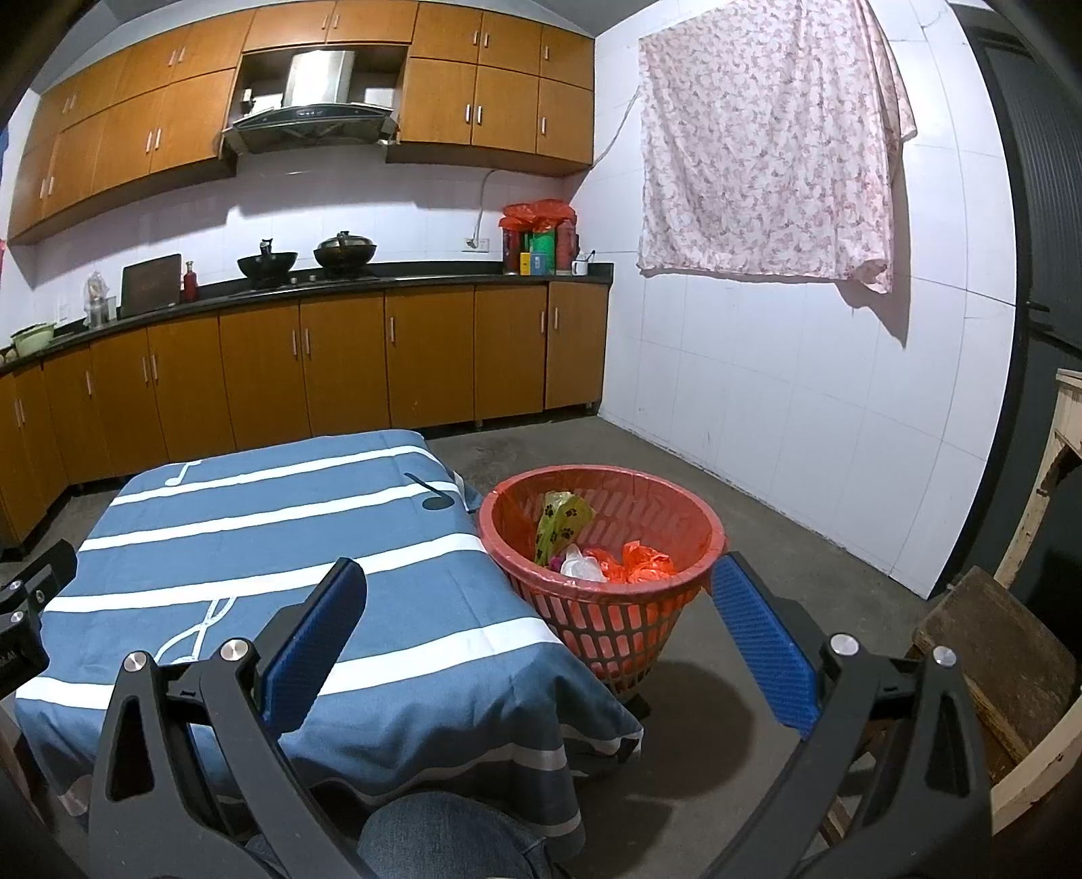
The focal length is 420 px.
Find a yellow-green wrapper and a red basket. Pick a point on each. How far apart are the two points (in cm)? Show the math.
Yellow-green wrapper: at (562, 525), depth ≈ 48.3 cm
Red basket: at (620, 614), depth ≈ 35.0 cm
Gap across the image ≈ 7.5 cm
Depth gap = 48.3 − 35.0 = 13.3 cm
Total distance = √(gap across the image² + depth gap²) = √(7.5² + 13.3²) = 15.3 cm
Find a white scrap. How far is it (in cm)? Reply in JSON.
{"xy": [582, 565], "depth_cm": 42.7}
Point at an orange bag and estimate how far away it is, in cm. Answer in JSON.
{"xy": [640, 562], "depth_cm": 48.3}
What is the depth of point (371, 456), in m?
0.577
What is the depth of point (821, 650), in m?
0.063
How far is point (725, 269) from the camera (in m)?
1.406
